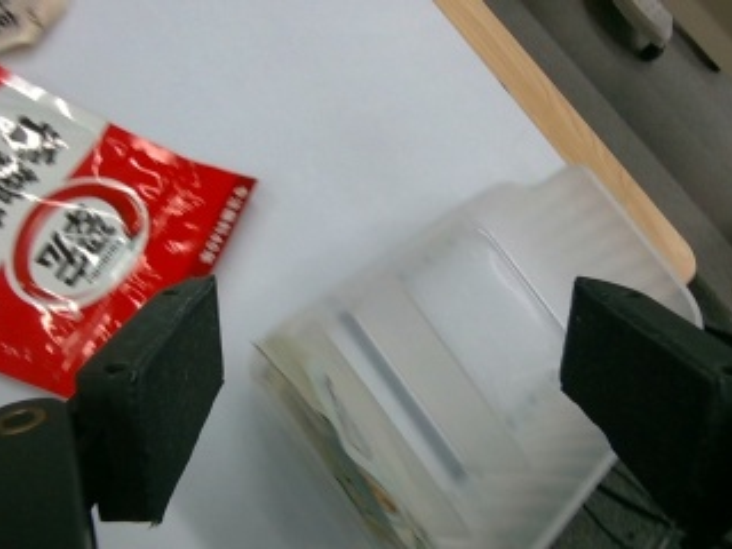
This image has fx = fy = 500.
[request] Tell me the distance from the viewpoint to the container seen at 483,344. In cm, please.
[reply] Somewhere near 34.1 cm.
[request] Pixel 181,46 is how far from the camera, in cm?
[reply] Its depth is about 34.3 cm.
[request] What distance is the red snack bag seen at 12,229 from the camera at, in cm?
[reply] The red snack bag seen at 12,229 sits about 25.8 cm away.
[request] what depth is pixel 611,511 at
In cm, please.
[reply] I'd say 105.3 cm.
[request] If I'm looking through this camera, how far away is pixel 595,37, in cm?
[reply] Its depth is about 163.8 cm.
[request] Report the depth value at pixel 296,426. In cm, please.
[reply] Roughly 26.7 cm.
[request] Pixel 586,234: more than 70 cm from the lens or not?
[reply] no
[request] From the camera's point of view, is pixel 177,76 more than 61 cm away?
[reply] no
